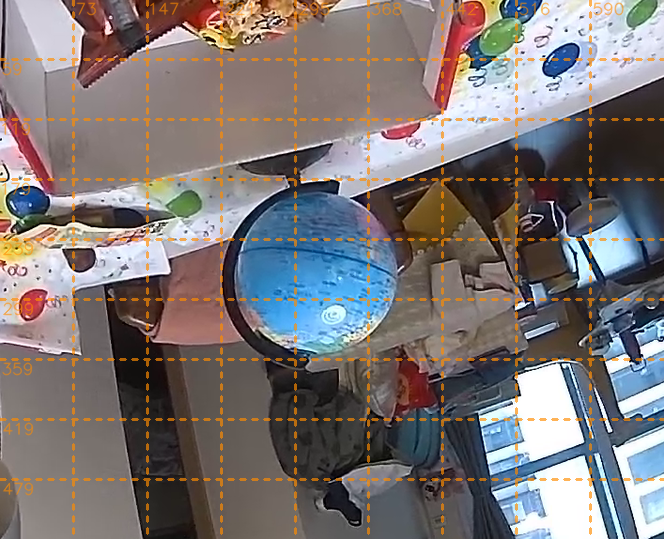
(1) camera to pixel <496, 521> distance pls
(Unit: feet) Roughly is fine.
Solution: 15ft, roughly.
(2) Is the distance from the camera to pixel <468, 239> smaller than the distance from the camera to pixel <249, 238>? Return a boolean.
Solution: false
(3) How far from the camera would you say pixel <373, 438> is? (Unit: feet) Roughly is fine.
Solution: Maybe 8ft.
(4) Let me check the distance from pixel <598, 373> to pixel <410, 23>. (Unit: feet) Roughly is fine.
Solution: Around 15ft.
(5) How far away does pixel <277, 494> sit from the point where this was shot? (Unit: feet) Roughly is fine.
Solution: Roughly 7ft from the viewpoint.
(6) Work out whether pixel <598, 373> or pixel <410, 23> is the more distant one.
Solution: Pixel <598, 373> lies farther out.
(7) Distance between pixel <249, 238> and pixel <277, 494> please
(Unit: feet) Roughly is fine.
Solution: I'd say 6ft.
